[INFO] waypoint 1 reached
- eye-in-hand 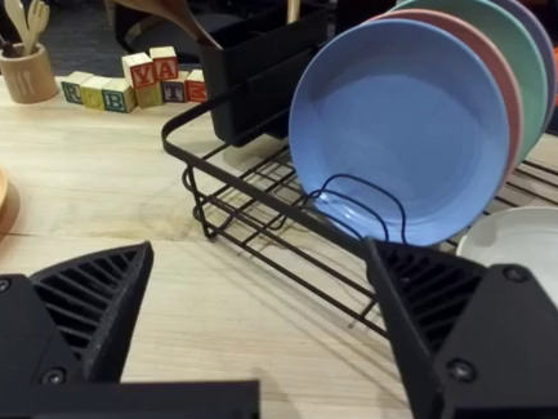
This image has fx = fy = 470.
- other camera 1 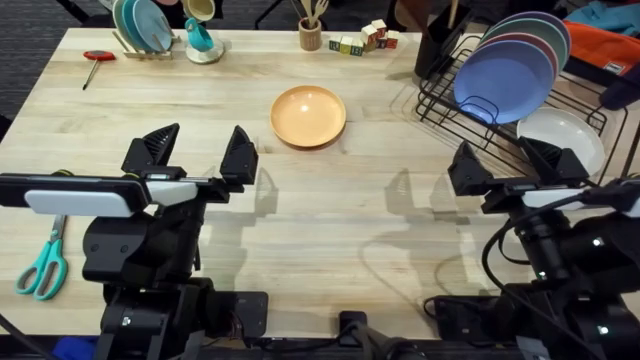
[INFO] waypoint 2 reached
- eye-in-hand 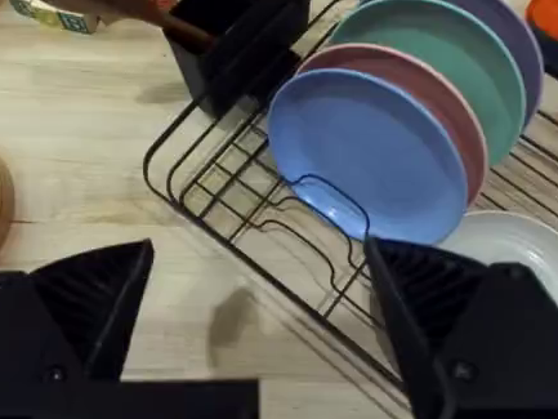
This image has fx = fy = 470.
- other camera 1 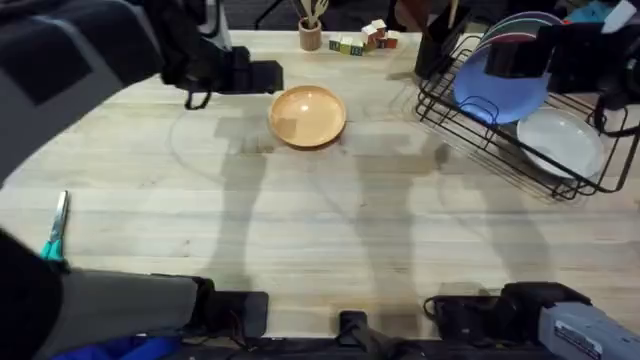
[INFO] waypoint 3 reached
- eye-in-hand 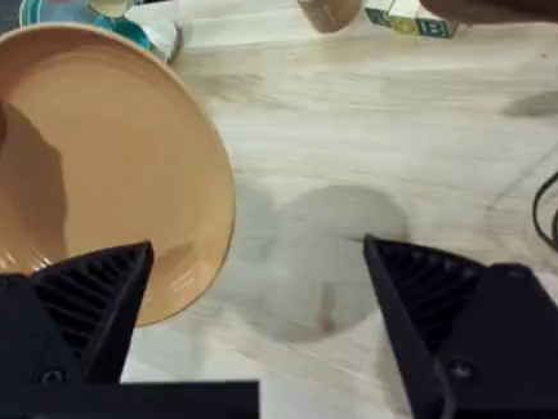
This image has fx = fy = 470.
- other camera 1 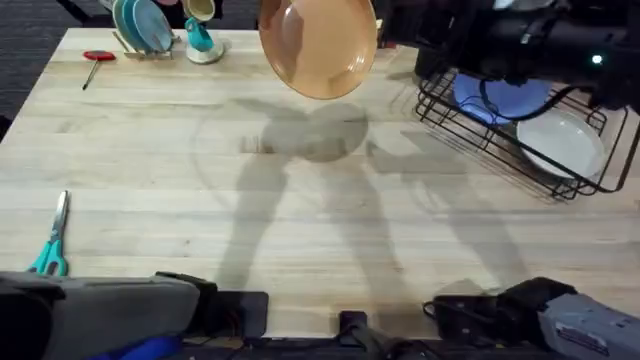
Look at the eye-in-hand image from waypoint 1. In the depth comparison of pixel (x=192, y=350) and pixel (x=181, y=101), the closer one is pixel (x=192, y=350).
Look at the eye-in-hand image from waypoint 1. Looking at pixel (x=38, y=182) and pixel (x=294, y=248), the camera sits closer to pixel (x=294, y=248).
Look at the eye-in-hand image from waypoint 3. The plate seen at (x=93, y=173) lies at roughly 27 cm from the camera.
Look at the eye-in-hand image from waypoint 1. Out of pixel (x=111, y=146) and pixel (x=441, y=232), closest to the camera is pixel (x=441, y=232).
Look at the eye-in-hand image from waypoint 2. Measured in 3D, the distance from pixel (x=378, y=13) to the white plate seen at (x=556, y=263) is 27 cm.
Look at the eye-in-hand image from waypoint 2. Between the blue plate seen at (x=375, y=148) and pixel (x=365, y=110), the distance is 4 cm.
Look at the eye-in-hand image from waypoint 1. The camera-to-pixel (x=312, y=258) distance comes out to 39 cm.
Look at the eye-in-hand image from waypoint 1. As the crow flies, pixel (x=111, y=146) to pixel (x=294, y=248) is 26 cm.
